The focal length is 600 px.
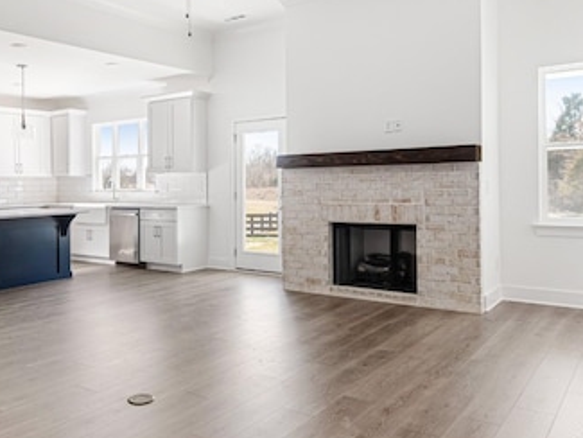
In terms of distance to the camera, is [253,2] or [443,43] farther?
[253,2]

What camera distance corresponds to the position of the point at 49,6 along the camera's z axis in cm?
596

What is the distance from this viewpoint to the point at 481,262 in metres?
5.57

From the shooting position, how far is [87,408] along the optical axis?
3.01m

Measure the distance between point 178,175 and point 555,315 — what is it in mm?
5475

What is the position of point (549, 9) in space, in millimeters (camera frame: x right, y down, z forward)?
(2360, -1918, 5855)

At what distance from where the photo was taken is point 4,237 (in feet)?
21.8

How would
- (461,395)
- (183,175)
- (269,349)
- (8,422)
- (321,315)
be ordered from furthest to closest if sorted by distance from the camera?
(183,175) > (321,315) > (269,349) > (461,395) > (8,422)

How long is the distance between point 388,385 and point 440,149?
2.79m

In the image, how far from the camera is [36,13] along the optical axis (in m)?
5.83

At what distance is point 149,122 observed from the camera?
8698mm

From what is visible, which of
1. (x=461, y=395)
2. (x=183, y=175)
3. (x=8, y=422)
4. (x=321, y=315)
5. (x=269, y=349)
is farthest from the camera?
(x=183, y=175)

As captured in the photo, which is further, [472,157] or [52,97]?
[52,97]

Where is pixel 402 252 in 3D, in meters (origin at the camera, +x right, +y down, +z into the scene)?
(1.13, 0.35, 6.29)

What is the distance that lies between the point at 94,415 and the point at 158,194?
21.2 feet

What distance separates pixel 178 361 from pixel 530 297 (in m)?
3.72

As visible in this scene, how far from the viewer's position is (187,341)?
440cm

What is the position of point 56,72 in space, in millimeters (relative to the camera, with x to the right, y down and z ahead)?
(-3104, -1921, 7723)

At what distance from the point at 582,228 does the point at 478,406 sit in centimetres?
320

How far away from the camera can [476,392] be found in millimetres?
3396

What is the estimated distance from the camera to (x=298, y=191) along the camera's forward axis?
21.9ft

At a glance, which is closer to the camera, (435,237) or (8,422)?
(8,422)

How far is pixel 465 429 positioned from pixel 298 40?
485 centimetres
